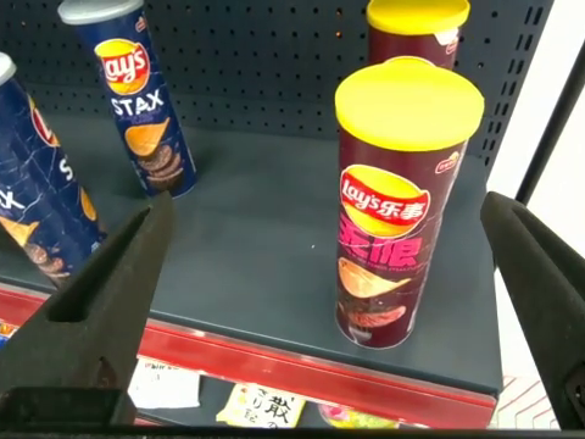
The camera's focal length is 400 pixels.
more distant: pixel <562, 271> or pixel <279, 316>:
Pixel <279, 316>
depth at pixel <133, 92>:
14.3 inches
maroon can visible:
True
